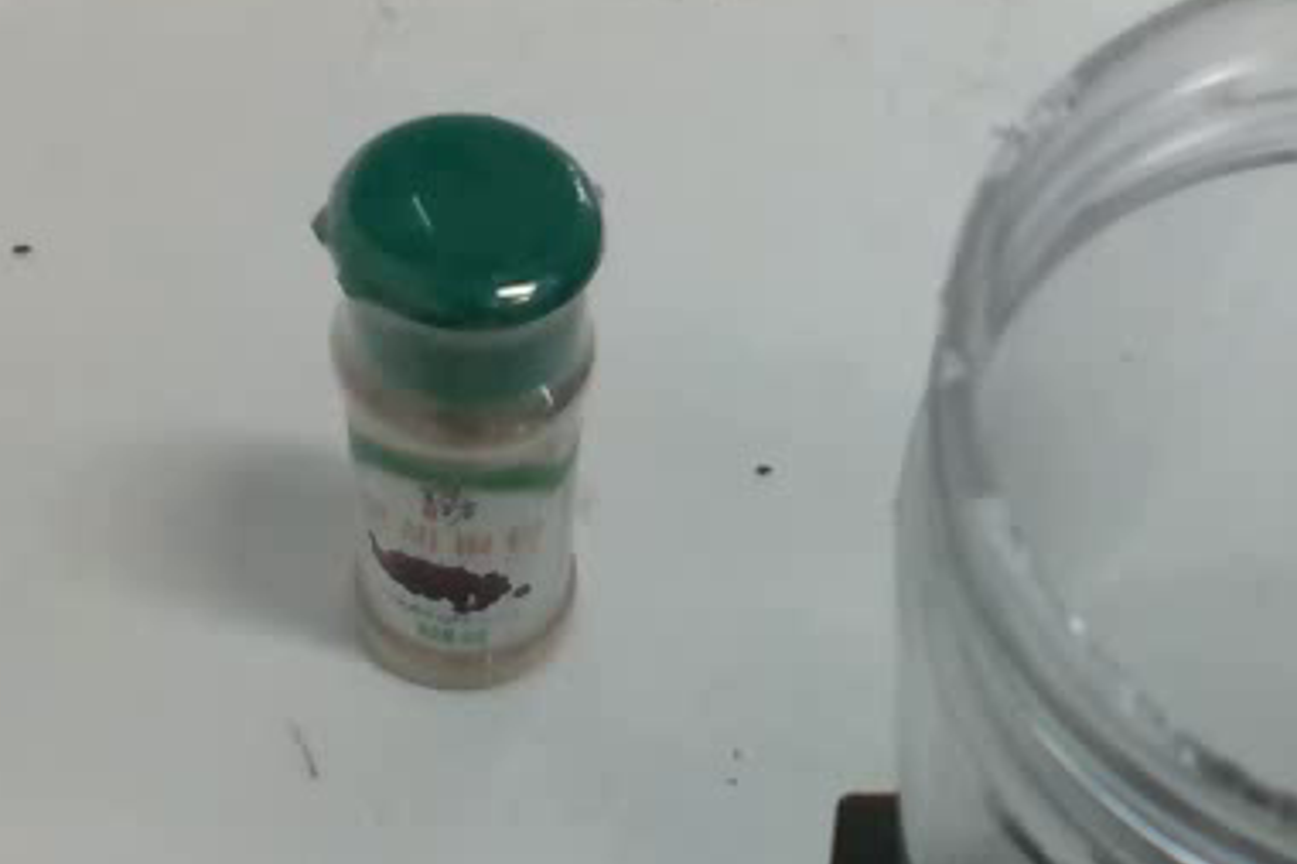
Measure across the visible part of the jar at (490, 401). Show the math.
True span ≈ 3.4 cm
Edge pixels: (346, 401), (581, 401)
Span in the image = 581 − 346 = 235 px
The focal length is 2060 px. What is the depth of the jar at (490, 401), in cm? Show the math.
Depth = focal length × true span / span in the image = 2060 × 3.4 / 235 = 29.8 cm
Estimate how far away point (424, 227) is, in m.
0.280
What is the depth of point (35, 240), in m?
0.397
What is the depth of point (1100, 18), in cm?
46.8
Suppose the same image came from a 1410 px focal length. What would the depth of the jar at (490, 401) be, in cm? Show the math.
Depth = focal length × true span / span in the image = 1410 × 3.4 / 235 = 20.4 cm
